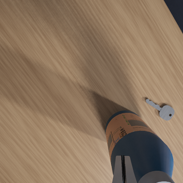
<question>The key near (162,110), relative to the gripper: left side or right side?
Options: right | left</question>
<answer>right</answer>
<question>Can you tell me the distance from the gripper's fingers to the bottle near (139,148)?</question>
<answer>1.9 cm</answer>
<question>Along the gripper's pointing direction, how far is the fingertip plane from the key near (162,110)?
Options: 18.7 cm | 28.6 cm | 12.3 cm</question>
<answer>12.3 cm</answer>
